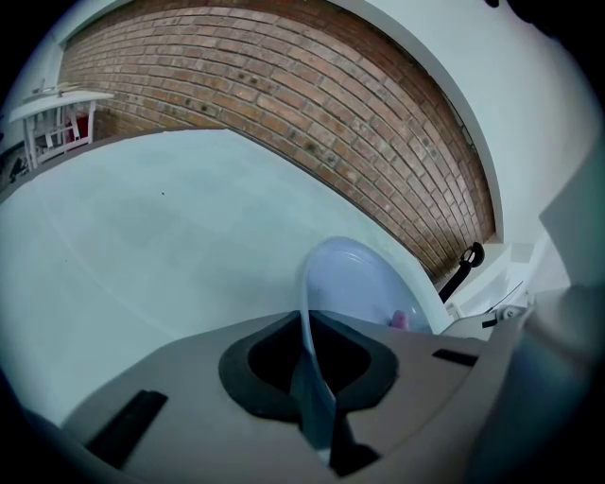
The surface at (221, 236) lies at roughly 0.130 m from the camera.
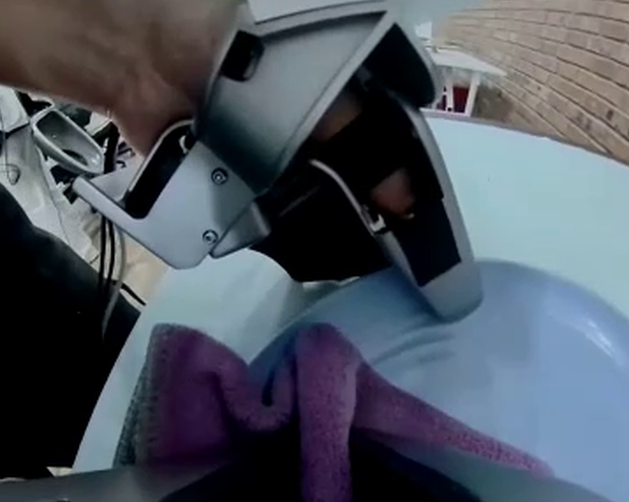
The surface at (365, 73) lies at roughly 0.068 m from the camera.
